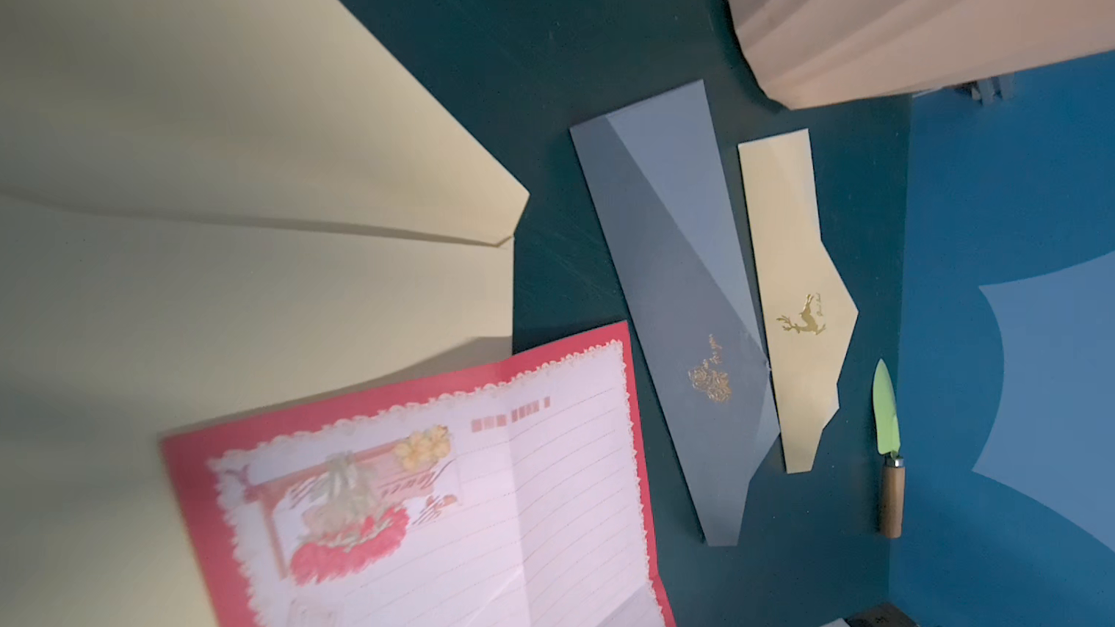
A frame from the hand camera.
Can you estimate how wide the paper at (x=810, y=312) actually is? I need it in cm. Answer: ~5.4 centimeters
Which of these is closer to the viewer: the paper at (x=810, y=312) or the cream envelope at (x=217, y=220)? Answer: the cream envelope
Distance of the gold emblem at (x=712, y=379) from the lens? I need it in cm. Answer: ~22.8 centimeters
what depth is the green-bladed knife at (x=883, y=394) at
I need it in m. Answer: ~0.528 meters
